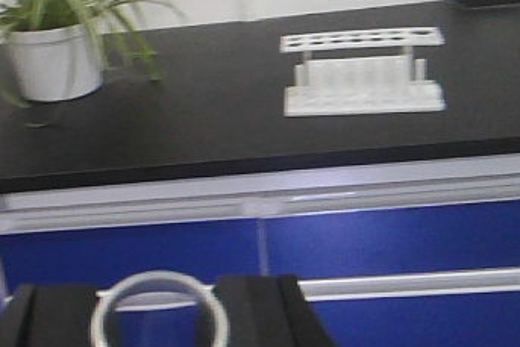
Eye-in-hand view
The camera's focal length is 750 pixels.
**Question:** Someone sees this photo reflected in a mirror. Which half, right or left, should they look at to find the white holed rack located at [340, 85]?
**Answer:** left

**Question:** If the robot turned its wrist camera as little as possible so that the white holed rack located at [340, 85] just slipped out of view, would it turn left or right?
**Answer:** left

